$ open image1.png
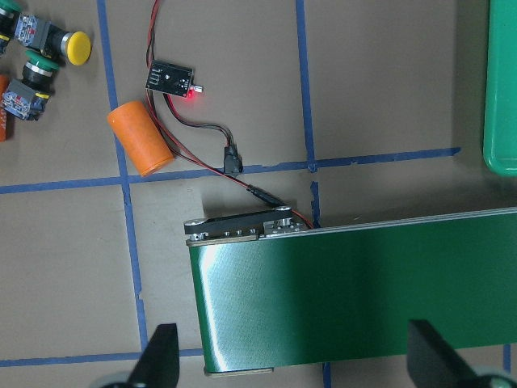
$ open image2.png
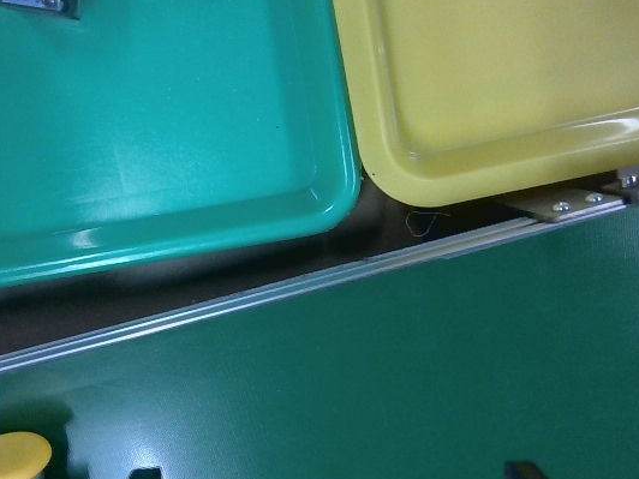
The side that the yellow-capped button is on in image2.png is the left.
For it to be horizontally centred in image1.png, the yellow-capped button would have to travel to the right.
